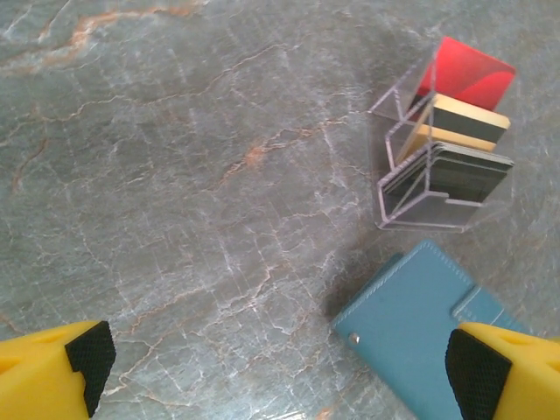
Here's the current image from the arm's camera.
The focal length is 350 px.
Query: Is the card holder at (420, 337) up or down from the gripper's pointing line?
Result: Down.
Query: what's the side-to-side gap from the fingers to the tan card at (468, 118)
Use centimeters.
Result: Right: 13.3 centimeters.
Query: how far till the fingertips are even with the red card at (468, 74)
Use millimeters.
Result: 193 millimeters.
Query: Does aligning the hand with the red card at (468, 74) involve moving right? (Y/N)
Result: Y.
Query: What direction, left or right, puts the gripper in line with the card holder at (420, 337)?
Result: Right.
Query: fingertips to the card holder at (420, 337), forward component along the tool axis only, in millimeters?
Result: 79 millimeters.
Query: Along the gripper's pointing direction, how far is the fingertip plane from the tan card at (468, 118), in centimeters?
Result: 18.0 centimeters.
